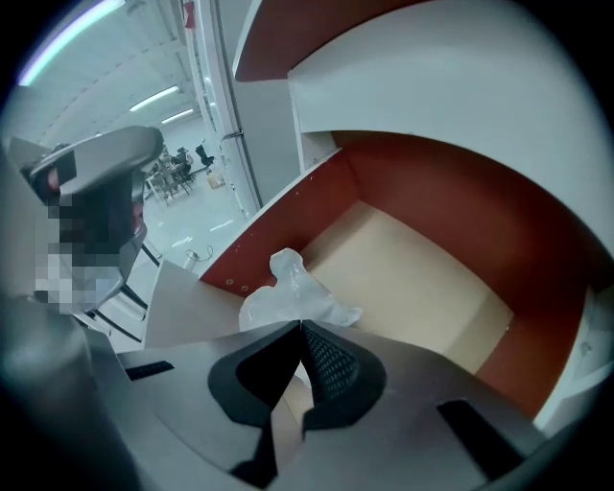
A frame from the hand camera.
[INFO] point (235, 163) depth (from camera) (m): 0.412
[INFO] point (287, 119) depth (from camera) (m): 0.393
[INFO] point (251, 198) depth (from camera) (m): 0.501
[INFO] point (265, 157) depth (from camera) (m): 0.444
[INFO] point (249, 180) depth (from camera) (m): 0.468
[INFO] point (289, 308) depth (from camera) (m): 0.127
